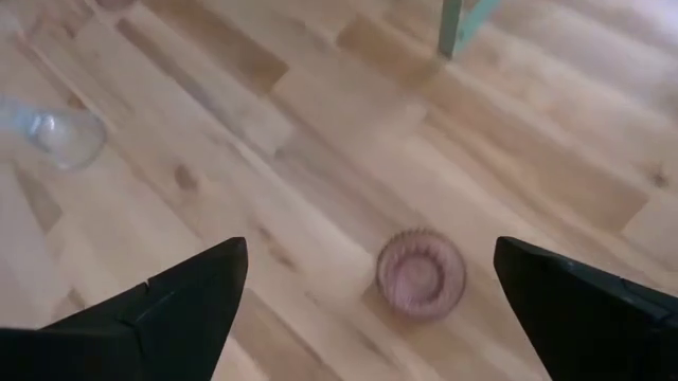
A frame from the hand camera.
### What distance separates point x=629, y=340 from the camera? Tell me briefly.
Its depth is about 6.3cm.

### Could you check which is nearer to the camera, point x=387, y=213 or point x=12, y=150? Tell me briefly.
That's point x=387, y=213.

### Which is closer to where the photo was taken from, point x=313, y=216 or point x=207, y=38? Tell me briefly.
I'd say point x=313, y=216.

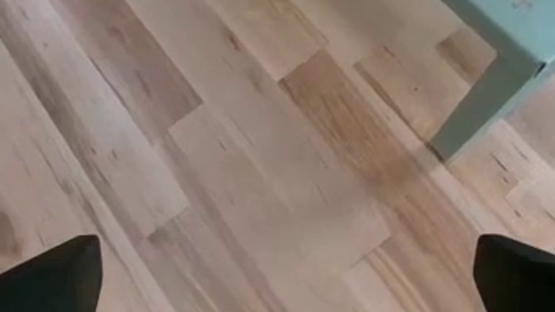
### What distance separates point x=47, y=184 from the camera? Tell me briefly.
Its depth is about 32.8cm.

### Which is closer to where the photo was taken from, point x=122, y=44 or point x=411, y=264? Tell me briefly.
I'd say point x=411, y=264.

